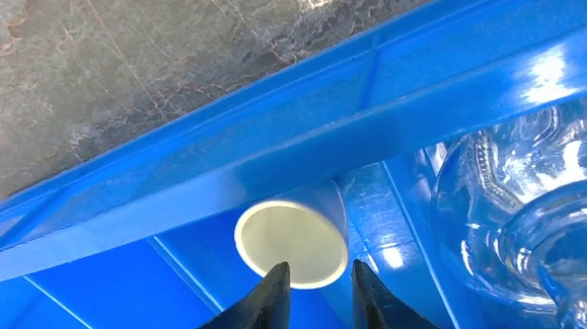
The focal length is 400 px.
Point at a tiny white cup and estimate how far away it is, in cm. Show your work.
Pixel: (297, 228)
Edges: (240, 255), (347, 228)
Size in the image = sqrt((347 - 240)^2 + (255 - 228)^2) = 110 px
Physical size: about 4.5 cm
Depth = focal length * physical size / size in the image = 400 * 4.5 / 110 = 16.4 cm
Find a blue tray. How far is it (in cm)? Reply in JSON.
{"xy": [131, 223], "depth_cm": 9.6}
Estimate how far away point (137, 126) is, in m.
0.183
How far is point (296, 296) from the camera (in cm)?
20.4
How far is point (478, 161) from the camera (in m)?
0.107
